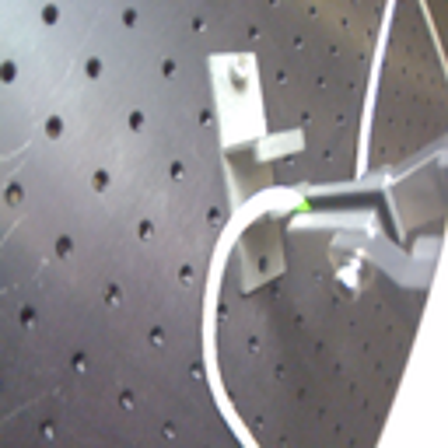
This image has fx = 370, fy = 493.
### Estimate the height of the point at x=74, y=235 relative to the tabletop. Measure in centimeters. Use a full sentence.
Relative to the tabletop, the height of the point at x=74, y=235 is 0.0cm.

